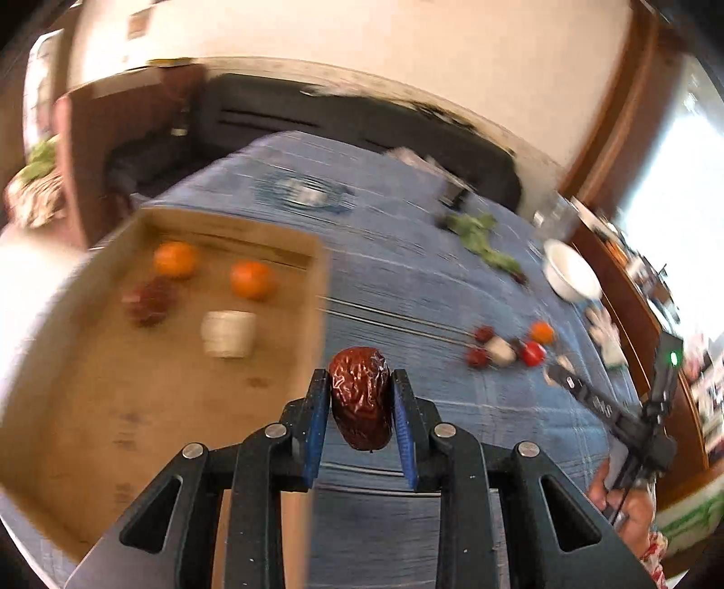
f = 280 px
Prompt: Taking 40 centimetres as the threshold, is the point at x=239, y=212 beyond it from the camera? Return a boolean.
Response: False

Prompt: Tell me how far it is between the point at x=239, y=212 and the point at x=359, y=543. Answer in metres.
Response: 0.349 metres.

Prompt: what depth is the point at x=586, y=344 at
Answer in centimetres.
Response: 35.7 centimetres.

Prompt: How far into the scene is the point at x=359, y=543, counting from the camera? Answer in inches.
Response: 5.0 inches.

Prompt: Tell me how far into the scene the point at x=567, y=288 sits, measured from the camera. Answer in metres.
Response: 0.407 metres.

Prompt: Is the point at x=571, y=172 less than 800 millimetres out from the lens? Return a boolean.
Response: False

